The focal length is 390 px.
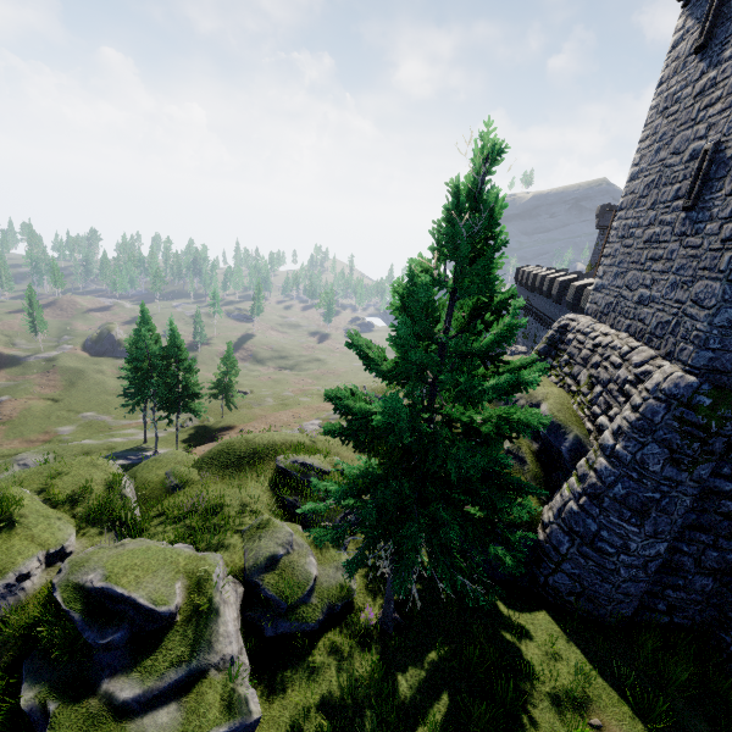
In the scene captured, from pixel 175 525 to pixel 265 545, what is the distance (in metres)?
4.22

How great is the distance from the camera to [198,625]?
8.96 m

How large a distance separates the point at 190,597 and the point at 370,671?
4.97 metres

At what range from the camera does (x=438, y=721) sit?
8896 millimetres

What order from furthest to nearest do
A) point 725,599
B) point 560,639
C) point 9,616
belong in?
1. point 725,599
2. point 560,639
3. point 9,616

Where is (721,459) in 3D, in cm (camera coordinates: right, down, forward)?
(1040, 273, 1145)

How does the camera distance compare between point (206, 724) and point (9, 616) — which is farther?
point (9, 616)

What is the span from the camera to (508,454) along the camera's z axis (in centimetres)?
1661

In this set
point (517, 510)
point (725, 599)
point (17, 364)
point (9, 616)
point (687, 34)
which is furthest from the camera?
point (17, 364)

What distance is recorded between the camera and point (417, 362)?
7.72m

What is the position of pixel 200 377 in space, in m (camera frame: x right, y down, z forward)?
(-32.57, 2.28, 76.72)

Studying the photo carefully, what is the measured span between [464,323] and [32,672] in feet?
39.6

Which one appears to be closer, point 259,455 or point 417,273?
point 417,273

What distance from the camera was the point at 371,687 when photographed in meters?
9.51

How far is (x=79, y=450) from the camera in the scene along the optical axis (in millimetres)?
42286

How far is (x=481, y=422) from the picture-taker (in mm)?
8942

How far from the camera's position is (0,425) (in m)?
51.6

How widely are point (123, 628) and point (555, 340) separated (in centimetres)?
2054

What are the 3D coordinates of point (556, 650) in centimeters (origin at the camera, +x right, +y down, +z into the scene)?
(533, 795, 1085)

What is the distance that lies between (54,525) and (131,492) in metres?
4.30

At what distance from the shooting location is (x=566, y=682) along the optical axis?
9949 millimetres

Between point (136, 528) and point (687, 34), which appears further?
point (687, 34)

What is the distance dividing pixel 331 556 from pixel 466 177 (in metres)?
11.8
